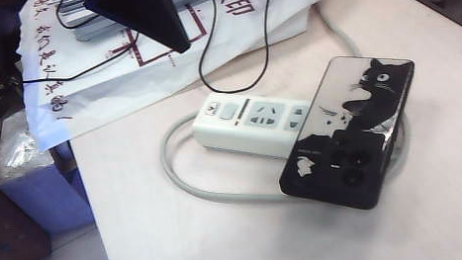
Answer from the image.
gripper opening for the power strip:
2.4 inches
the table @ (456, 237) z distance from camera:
14.1 inches
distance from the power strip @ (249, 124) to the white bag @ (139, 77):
7.8 inches
